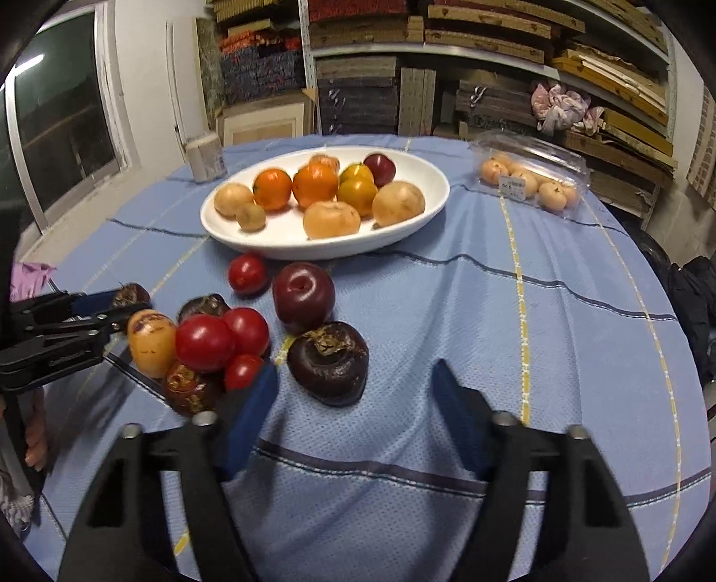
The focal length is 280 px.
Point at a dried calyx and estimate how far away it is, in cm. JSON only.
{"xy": [329, 363], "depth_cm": 13.3}
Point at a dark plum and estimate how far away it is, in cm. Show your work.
Location: (304, 300)
Edge pixels: (298, 262), (309, 329)
Apparent size = √((309 - 298)² + (329 - 262)²) = 68 px
Real size ≈ 4.0 cm
Distance = focal length × real size / apparent size = 280 × 4.0 / 68 = 16.5 cm
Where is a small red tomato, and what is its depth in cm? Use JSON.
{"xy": [242, 372], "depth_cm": 12.6}
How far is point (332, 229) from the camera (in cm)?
19.7
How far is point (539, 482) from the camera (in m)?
0.092
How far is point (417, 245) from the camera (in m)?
0.232
